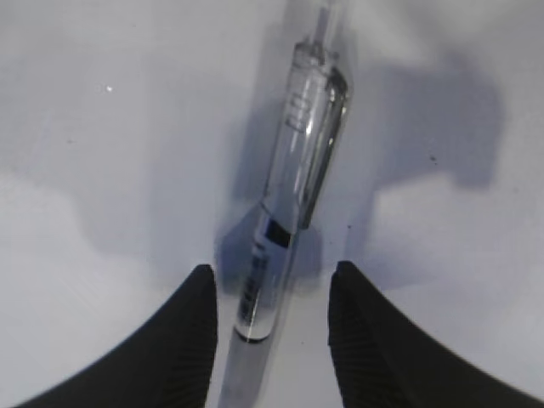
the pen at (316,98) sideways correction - Right 0.5in.
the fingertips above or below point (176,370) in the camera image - Above.
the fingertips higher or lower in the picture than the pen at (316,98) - Lower.
